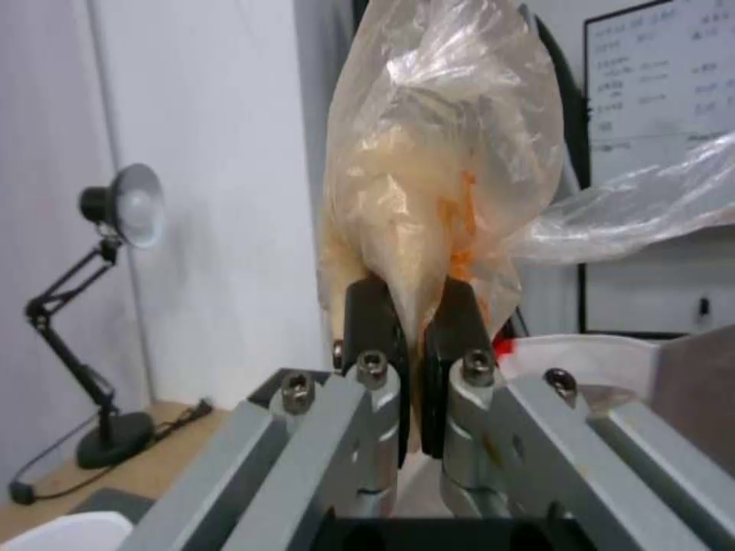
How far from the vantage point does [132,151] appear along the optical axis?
0.885 meters

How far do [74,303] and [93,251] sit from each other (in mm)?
274

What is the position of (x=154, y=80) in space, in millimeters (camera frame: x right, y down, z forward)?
(-487, -329, 831)

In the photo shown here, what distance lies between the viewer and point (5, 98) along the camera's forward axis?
2.895ft

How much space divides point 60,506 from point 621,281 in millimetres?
2819

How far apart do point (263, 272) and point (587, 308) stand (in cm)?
241.0

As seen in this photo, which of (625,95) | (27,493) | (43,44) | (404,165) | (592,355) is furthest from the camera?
(625,95)

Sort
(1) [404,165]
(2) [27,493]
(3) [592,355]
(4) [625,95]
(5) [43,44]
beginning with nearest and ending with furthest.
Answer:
1. (1) [404,165]
2. (3) [592,355]
3. (2) [27,493]
4. (5) [43,44]
5. (4) [625,95]

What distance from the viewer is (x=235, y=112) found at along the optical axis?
767mm

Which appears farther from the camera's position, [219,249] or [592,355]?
[219,249]

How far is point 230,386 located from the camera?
889 millimetres

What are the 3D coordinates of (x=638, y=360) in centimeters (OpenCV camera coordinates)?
(18.3, 4.4, 25.0)

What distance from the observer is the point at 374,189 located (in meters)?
0.124

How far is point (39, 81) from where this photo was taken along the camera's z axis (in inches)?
34.59

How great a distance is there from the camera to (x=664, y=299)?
2338 mm

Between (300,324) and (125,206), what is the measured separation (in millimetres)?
365

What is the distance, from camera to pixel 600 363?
0.260m

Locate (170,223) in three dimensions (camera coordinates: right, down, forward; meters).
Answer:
(-0.474, -0.091, 0.877)

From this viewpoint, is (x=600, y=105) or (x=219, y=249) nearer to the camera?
(x=219, y=249)

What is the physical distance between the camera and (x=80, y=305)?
92.5cm

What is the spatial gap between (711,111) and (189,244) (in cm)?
261.3

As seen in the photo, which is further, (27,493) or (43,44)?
(43,44)

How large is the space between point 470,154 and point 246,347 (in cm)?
80.8
